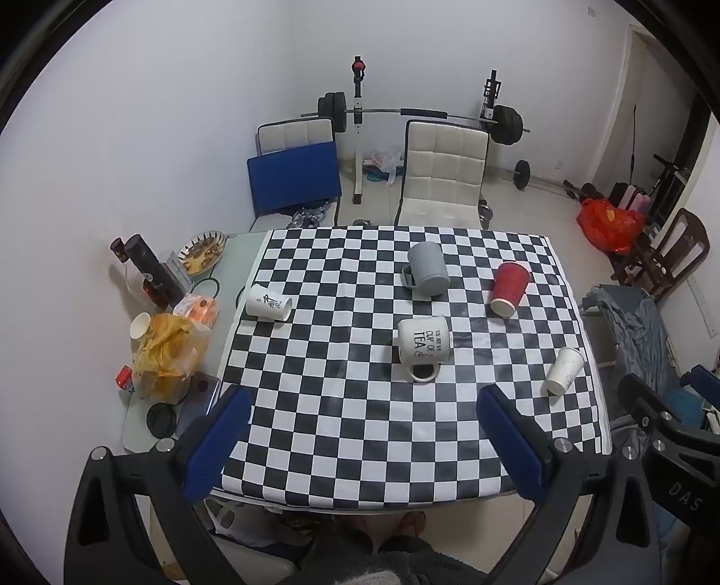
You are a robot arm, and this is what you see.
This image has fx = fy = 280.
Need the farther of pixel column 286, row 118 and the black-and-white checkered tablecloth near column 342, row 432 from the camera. Pixel column 286, row 118
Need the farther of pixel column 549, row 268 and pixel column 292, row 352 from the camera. Pixel column 549, row 268
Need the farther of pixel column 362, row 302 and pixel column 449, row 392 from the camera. Pixel column 362, row 302
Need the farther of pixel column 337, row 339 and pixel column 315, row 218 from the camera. Pixel column 315, row 218
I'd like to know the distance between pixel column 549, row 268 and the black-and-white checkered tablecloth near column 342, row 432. ~71.7cm
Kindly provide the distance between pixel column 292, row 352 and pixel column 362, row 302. ~19.4cm
